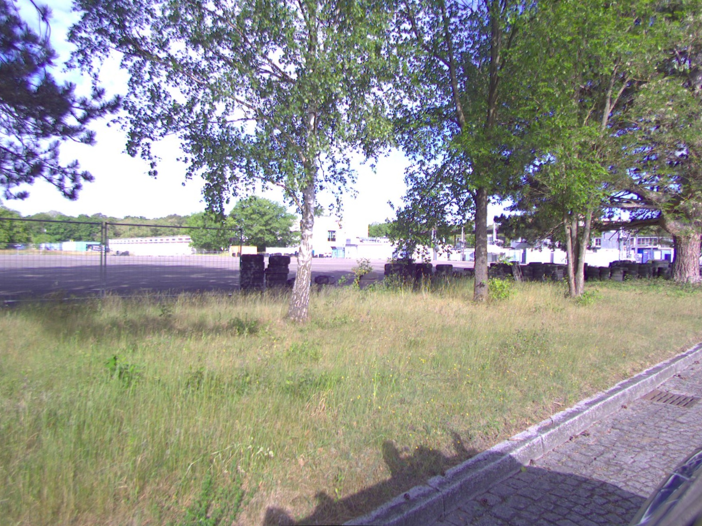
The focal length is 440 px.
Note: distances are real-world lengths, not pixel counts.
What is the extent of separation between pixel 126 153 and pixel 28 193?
225cm

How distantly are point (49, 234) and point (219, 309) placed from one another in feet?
16.1

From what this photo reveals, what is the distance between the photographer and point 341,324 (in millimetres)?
7021

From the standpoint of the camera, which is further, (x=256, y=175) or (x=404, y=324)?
(x=256, y=175)

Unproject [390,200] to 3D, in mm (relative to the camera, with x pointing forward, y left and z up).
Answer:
(14453, -1309, 2006)

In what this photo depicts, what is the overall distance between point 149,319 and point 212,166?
8.84 feet

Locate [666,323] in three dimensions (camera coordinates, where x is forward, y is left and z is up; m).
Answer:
(8.66, -6.09, -1.12)

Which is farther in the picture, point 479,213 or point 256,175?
point 479,213

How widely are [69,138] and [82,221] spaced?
4305 mm

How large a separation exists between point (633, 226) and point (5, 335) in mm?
24172

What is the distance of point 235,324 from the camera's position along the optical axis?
22.5 ft

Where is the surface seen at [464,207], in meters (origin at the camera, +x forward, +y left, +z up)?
(11.81, -3.04, 1.42)

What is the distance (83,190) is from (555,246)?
17.0m

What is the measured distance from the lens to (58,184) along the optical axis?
25.9 feet

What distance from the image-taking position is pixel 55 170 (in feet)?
25.5

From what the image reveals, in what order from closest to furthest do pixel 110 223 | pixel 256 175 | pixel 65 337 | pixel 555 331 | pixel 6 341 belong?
pixel 6 341 < pixel 65 337 < pixel 555 331 < pixel 256 175 < pixel 110 223

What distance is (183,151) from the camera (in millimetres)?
8219

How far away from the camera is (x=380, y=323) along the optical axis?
7.10 m

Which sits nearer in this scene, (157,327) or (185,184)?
(157,327)

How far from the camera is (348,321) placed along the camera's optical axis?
7.30m

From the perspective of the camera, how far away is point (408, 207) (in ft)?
44.5

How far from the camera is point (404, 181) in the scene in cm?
1405

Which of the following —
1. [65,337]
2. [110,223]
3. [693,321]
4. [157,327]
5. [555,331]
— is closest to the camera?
[65,337]
